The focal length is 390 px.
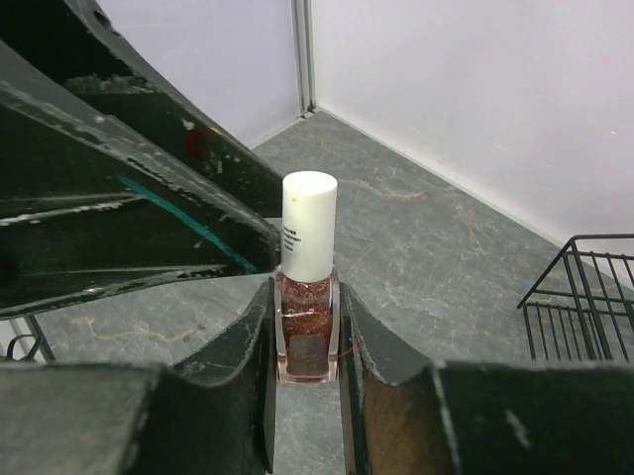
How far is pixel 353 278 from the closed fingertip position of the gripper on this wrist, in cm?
48.1

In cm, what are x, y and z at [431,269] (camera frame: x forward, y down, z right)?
(62.7, 5.1, 18.8)

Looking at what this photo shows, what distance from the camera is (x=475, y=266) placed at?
24.70 inches

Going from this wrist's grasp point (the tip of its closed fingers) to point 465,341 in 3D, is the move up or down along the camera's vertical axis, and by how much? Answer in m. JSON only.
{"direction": "down", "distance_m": 0.127}

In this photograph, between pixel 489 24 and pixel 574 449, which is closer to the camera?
pixel 574 449

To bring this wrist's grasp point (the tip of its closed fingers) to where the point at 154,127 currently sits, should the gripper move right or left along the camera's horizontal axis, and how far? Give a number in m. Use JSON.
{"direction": "left", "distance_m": 0.049}

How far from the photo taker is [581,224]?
0.63 meters

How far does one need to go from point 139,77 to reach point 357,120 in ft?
2.66

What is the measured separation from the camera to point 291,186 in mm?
106

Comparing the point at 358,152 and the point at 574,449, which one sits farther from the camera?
the point at 358,152

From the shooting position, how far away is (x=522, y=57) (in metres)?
0.55

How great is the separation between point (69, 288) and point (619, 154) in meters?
0.66

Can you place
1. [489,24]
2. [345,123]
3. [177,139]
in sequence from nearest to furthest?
[177,139] → [489,24] → [345,123]

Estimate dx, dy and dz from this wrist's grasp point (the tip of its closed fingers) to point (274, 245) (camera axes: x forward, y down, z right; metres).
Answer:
(-0.040, -0.019, -0.009)

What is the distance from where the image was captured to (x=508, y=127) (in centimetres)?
62.7

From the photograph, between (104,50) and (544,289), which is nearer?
(104,50)

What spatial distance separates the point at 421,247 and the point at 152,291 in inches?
17.76

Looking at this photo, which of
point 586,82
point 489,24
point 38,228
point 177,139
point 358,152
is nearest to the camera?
point 38,228

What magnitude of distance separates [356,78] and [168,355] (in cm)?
64.5

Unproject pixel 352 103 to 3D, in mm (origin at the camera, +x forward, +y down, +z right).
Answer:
(869, -303, 83)

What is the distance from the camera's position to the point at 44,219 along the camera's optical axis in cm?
9.2

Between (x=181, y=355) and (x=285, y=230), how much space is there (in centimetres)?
50.9

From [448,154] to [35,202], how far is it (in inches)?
29.55

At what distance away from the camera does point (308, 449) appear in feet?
1.55

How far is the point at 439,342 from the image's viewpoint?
549 mm

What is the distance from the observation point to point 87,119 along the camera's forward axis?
0.271 ft

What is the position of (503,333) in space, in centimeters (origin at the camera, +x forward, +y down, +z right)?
(55.3, 13.8, 27.1)
